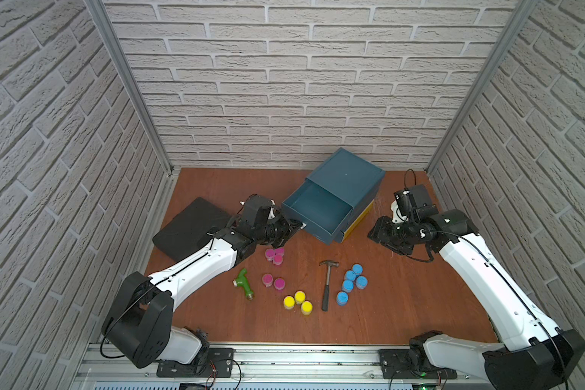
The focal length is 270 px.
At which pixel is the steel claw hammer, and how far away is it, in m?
(329, 263), 0.934 m
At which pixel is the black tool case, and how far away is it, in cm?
(183, 217), 101.3 cm
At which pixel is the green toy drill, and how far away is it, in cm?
(241, 281), 88.8 cm
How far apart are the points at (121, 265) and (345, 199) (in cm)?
77.9
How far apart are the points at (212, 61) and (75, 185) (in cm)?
54.8
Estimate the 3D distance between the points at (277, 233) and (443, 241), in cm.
38.3
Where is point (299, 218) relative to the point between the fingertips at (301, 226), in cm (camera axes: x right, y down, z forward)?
-0.8, -2.3, -0.4
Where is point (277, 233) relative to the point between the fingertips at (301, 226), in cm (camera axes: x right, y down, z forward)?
-7.0, 0.8, -9.8
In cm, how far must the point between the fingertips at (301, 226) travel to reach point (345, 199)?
15.9
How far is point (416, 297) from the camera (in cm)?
88.0
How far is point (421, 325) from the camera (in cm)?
82.9
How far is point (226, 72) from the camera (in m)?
0.932
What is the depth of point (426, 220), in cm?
53.5
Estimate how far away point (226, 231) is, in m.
0.633
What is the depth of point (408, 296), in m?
0.881
